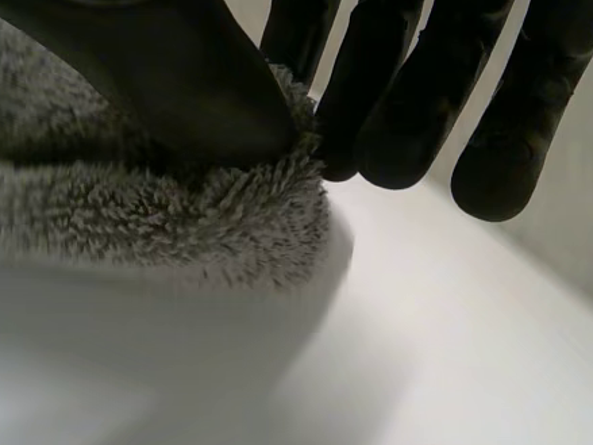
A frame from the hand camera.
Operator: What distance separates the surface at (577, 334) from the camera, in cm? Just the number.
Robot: 50.3
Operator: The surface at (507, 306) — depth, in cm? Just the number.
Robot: 48.2
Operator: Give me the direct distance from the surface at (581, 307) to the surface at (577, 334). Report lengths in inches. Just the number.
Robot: 2.6
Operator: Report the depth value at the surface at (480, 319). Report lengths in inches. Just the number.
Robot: 17.4
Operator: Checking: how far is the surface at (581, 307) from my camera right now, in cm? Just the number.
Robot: 55.7
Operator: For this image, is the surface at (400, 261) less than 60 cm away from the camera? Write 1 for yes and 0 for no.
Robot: 1
